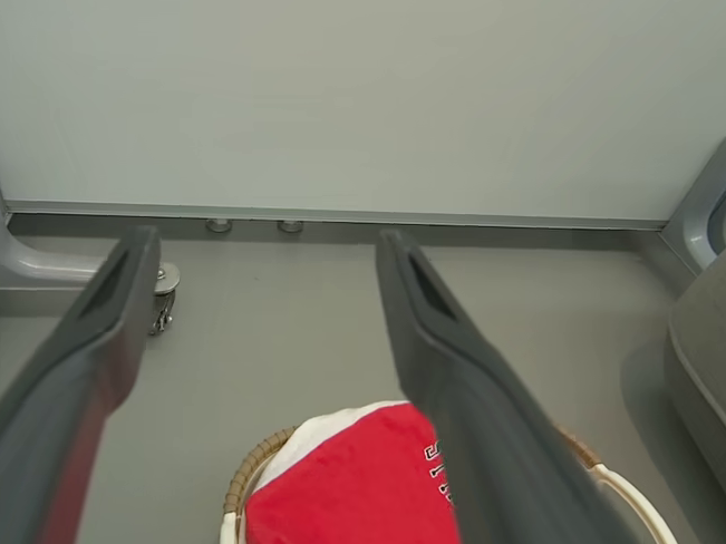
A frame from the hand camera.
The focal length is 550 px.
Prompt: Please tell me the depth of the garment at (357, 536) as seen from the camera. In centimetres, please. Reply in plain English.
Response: 40cm.

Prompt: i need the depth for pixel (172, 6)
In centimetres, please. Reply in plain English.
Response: The camera is 49cm from pixel (172, 6).

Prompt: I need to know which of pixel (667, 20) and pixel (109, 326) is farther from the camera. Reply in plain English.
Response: That would be pixel (667, 20).

